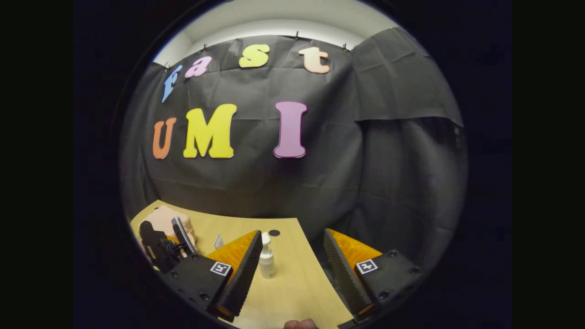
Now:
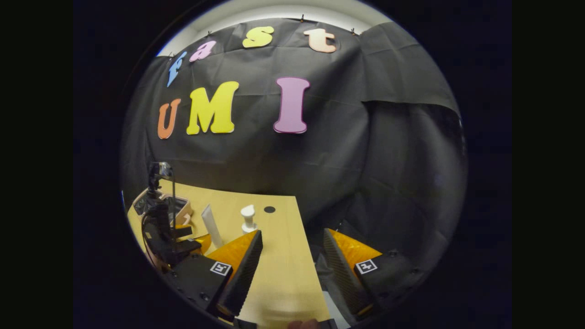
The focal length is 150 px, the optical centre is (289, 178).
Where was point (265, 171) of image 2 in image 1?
[266, 195]
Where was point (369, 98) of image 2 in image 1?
[363, 117]
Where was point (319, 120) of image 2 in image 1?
[316, 143]
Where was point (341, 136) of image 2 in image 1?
[338, 157]
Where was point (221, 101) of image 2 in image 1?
[219, 125]
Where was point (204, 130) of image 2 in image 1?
[202, 153]
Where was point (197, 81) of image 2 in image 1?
[193, 100]
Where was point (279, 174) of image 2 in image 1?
[280, 198]
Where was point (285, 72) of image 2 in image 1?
[283, 96]
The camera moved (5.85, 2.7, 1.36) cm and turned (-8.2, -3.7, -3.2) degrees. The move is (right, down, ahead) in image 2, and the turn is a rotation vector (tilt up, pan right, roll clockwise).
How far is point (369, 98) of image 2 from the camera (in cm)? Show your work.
In image 1: (363, 117)
Lens distortion: too large to triangulate
Depth ≈ 69.4 cm
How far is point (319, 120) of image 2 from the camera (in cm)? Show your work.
In image 1: (316, 143)
Lens distortion: too large to triangulate
Depth ≈ 74.7 cm
